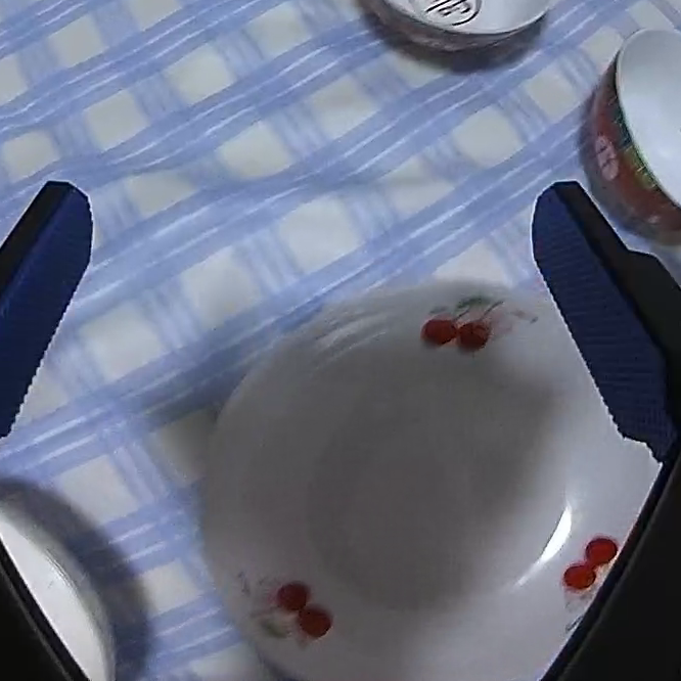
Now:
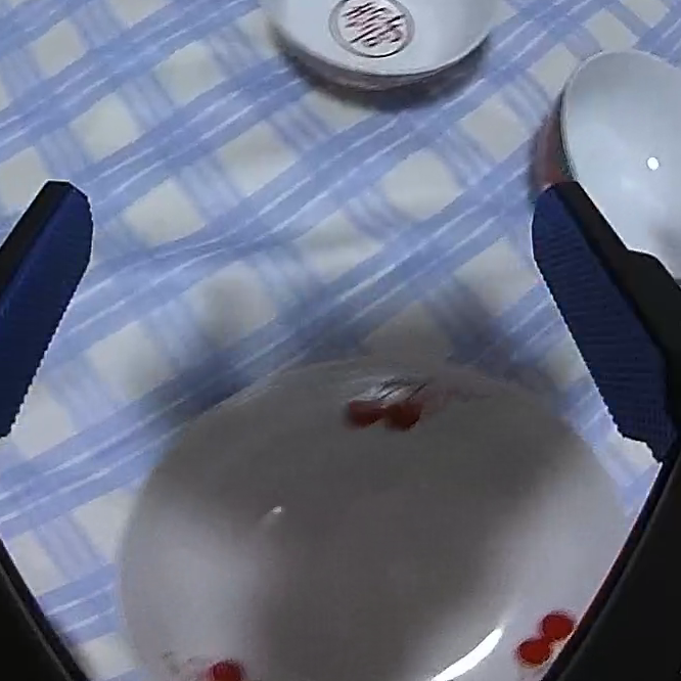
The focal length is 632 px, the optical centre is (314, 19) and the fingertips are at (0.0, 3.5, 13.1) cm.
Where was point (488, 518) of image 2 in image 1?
[546, 441]
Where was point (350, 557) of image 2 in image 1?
[415, 477]
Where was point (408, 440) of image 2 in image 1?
[476, 361]
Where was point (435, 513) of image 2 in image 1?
[495, 434]
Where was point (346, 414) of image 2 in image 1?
[423, 333]
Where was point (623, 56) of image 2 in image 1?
[666, 34]
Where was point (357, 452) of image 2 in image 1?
[429, 373]
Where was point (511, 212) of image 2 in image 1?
[565, 166]
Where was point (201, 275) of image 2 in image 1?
[292, 206]
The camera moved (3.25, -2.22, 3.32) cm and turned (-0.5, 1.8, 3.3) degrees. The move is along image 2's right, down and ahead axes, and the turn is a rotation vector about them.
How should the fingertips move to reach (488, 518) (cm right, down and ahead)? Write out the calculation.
Match in image 1: (546, 441)
Lens distortion: too large to triangulate
Depth ≈ 17.9 cm
Right of the camera ≈ 6.7 cm
Down from the camera ≈ 19.2 cm
Offset = (right, down, depth) − fingertips = (6.7, 19.2, 17.9) − (0.0, 3.5, 13.1) = (6.7, 15.7, 4.8) cm
Between the fingers? no
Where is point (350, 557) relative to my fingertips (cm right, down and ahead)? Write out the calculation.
Match in image 1: (415, 477)
Lens distortion: too large to triangulate
Depth ≈ 17.3 cm
Right of the camera ≈ 1.3 cm
Down from the camera ≈ 20.3 cm
Offset = (right, down, depth) − fingertips = (1.3, 20.3, 17.3) − (0.0, 3.5, 13.1) = (1.3, 16.8, 4.2) cm
Between the fingers? no
